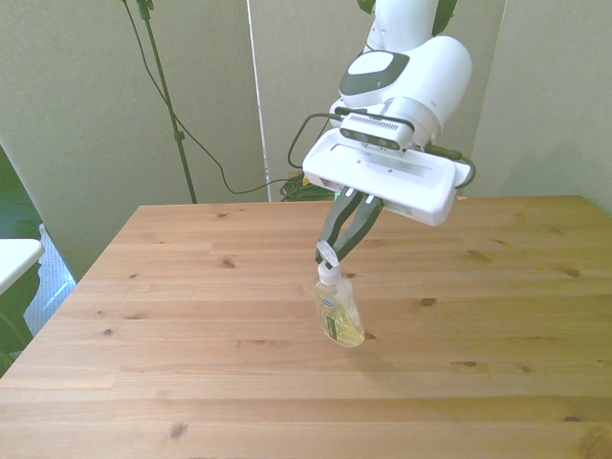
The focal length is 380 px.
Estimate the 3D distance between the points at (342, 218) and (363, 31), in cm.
39.6
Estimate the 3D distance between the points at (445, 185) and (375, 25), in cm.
38.4
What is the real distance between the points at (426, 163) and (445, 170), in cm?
2.5
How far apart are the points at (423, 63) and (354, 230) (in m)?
0.235
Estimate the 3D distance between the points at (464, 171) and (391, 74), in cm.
16.2
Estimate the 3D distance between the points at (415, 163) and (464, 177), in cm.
5.7
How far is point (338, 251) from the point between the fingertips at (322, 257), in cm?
2.0
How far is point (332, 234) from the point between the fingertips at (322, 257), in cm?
3.0
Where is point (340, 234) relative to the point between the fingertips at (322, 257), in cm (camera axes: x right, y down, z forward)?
2.1, -2.8, -0.7
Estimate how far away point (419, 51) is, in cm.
50.1
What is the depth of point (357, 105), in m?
0.538
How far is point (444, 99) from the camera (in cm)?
47.3
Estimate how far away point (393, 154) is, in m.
0.462
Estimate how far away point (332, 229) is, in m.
0.450
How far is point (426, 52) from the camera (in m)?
0.491
